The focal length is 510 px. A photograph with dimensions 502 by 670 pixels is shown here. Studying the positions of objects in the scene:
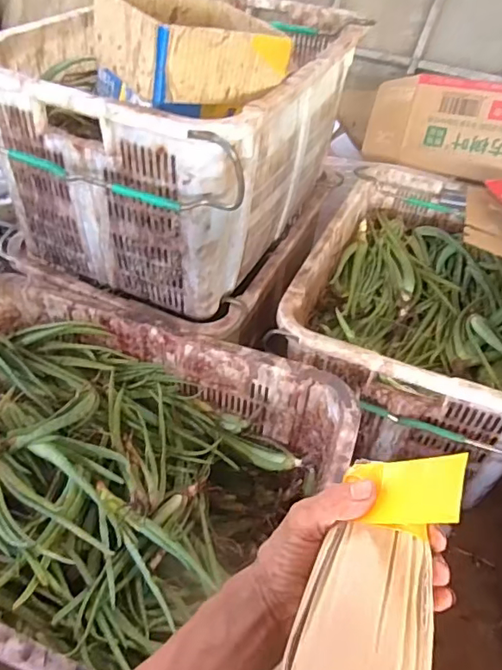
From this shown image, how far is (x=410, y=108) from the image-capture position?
46.22 inches

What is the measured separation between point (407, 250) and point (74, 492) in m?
0.839

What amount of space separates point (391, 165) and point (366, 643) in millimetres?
1097

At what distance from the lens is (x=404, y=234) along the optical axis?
3.953 feet

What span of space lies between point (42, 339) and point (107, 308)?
131 millimetres

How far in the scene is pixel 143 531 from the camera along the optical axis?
0.632 meters

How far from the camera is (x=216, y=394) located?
853mm

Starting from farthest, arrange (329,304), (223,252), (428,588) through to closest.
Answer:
(329,304) → (223,252) → (428,588)

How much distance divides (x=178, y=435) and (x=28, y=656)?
0.357 metres

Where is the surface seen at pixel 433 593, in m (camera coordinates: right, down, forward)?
(0.113, 0.161, 0.327)

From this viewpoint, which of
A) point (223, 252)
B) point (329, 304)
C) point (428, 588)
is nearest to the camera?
point (428, 588)

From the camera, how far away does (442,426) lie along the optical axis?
2.708 feet

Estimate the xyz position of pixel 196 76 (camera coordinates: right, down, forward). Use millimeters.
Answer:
(-68, -319, 624)

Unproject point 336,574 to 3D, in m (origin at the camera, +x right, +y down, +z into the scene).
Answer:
(0.052, 0.145, 0.317)

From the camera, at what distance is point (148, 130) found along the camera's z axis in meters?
0.613

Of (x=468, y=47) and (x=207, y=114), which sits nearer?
(x=207, y=114)

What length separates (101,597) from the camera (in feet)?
1.904

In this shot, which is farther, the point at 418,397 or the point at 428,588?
the point at 418,397

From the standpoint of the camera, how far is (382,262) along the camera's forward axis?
1.123 meters

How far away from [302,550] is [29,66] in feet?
2.680

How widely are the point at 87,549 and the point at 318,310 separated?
0.612 metres

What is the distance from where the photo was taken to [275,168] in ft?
2.589

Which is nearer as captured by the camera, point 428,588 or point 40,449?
point 428,588
